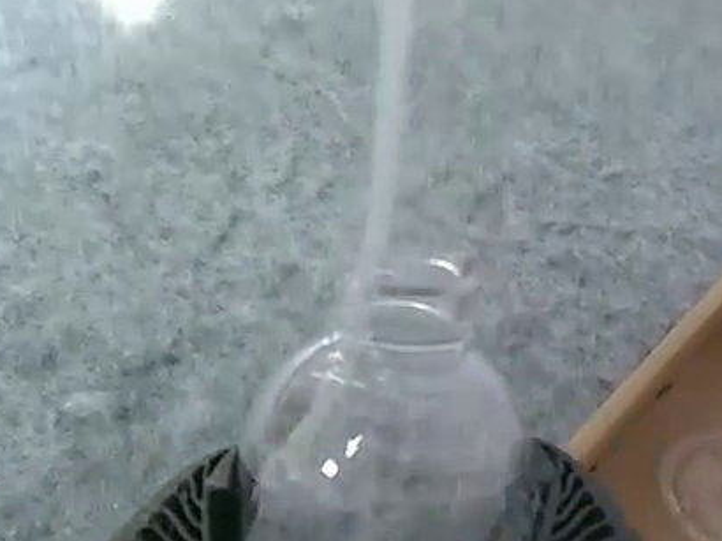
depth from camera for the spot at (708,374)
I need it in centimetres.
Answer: about 27.1 cm
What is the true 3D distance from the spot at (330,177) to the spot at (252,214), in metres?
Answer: about 0.034 m
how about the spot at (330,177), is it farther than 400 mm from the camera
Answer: nope
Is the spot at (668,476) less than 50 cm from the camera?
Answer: yep
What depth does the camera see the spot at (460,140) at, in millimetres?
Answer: about 331 mm
